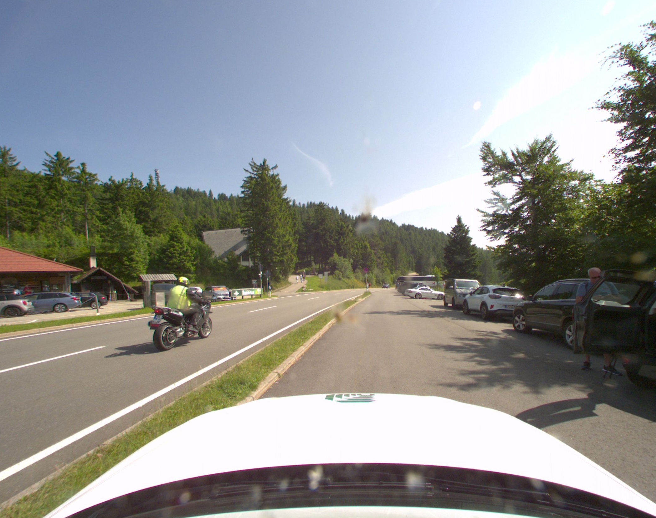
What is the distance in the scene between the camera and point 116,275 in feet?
127

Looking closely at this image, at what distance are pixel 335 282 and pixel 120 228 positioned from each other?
4086 cm

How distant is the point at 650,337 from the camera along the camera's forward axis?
3.88m

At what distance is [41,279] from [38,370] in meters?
34.2

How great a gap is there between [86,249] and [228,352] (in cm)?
4684

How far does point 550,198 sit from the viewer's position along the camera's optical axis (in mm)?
14222

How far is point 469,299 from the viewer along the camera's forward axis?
1465 cm

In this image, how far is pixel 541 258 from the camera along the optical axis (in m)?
15.6

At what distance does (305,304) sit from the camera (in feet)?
68.7

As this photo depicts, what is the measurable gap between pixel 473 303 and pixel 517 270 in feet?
16.5

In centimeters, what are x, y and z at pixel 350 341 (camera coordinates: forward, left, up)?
(754, -60, -207)

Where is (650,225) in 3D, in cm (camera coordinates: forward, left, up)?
(1045, -1173, 120)

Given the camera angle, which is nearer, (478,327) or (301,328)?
(301,328)

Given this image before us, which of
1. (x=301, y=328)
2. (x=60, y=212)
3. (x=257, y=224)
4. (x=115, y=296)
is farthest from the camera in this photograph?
(x=60, y=212)

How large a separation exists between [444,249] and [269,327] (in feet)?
131

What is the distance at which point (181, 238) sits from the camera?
44.1 metres

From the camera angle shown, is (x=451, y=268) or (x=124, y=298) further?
(x=451, y=268)

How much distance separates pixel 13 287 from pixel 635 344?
138ft

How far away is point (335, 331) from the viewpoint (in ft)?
30.0

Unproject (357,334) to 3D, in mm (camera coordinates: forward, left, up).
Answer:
(8530, -857, -2146)

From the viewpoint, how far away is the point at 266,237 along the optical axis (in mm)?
47734

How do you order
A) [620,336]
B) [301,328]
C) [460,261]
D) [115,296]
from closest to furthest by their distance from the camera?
[620,336]
[301,328]
[115,296]
[460,261]

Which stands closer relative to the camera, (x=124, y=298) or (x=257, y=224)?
(x=124, y=298)
